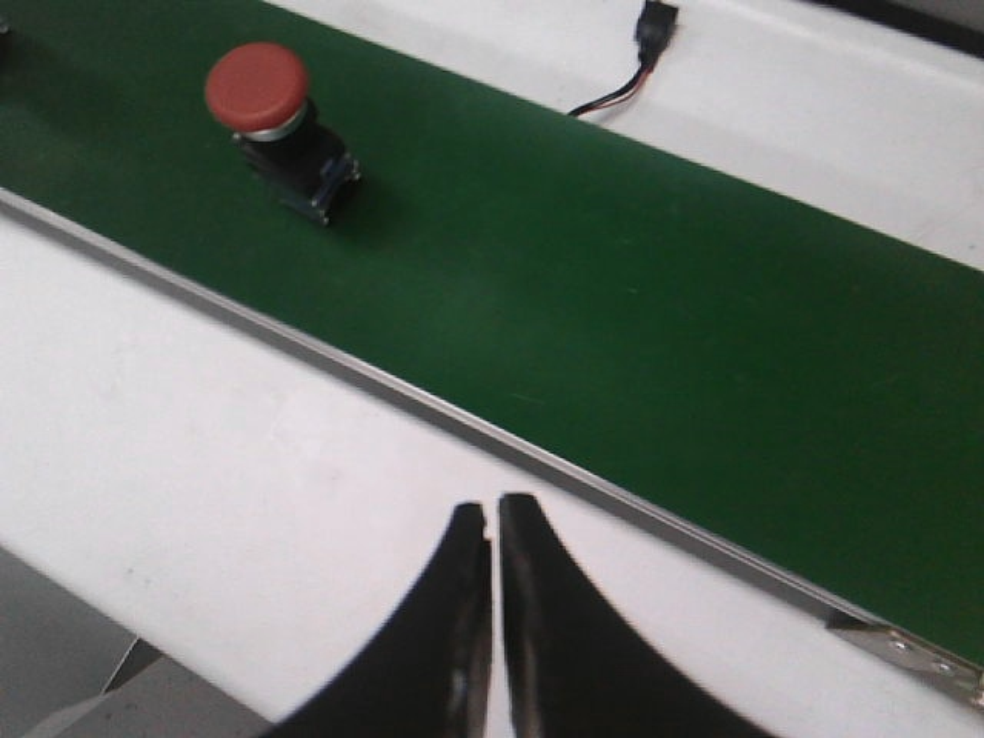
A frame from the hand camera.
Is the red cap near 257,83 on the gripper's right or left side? Left!
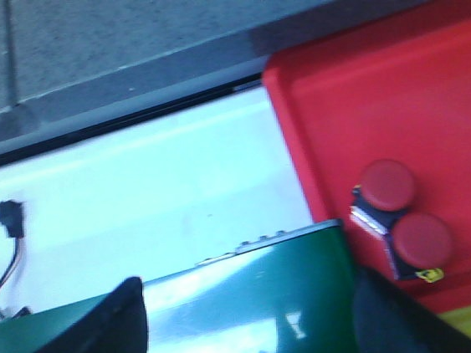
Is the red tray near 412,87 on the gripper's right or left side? Right!
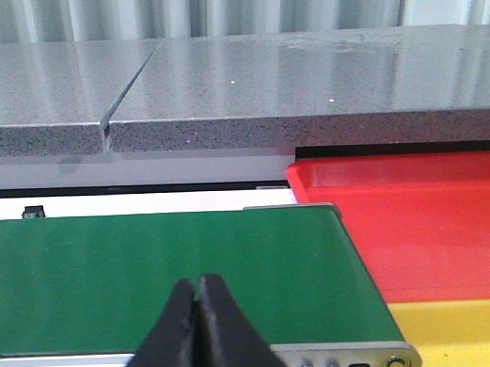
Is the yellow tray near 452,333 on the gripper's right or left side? Right!
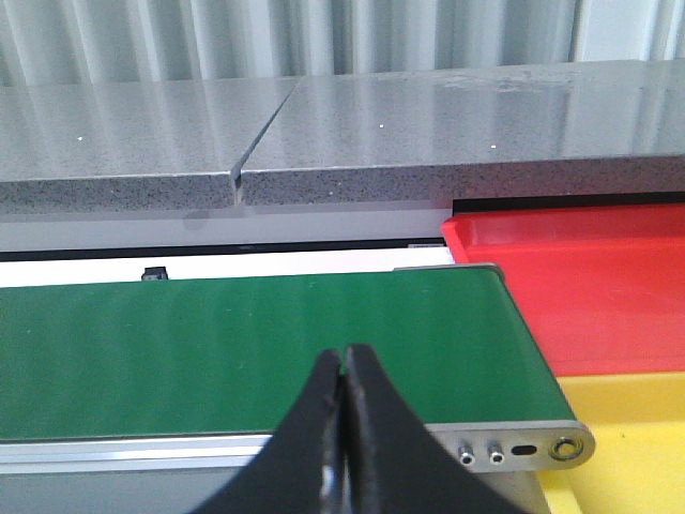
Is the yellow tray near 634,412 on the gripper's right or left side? Right!
